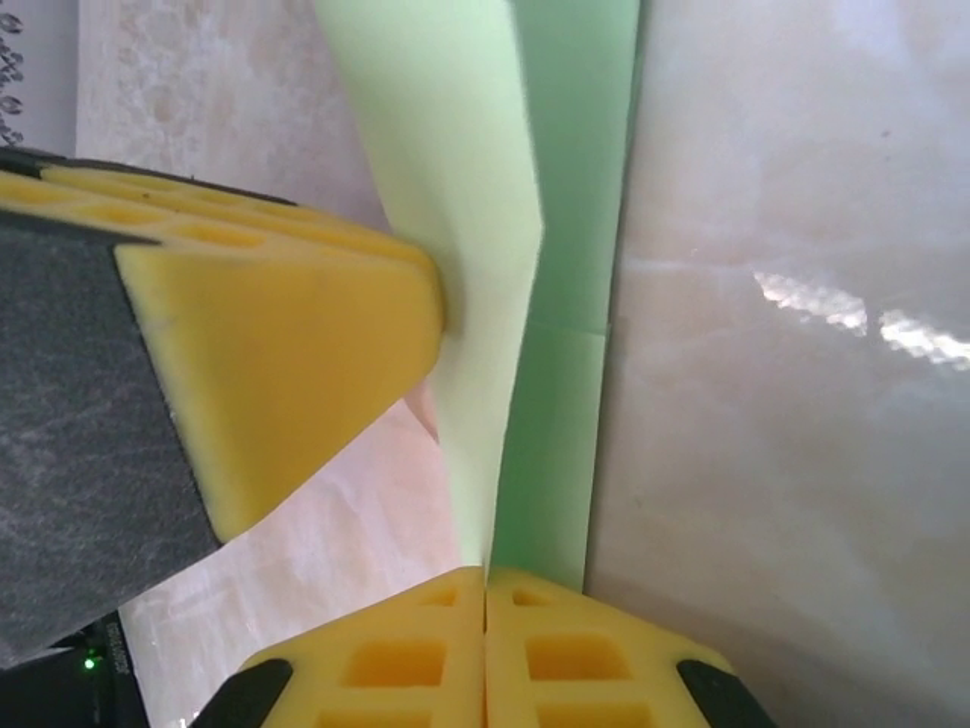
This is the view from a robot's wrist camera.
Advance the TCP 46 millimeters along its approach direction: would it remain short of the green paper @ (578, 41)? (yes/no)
no
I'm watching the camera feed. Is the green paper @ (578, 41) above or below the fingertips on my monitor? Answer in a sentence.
The green paper @ (578, 41) appears above the fingertips in the 2D image.
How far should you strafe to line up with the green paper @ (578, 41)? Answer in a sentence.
The side offset from the fingertips to the green paper @ (578, 41) works out to 12 millimeters to the right.
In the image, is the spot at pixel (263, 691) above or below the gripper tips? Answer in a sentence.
The spot at pixel (263, 691) appears below the gripper tips in the image.
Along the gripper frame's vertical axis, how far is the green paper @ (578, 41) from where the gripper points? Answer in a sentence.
The up/down offset of the green paper @ (578, 41) from the tool axis, in gripper coordinates, is 78 millimeters up.
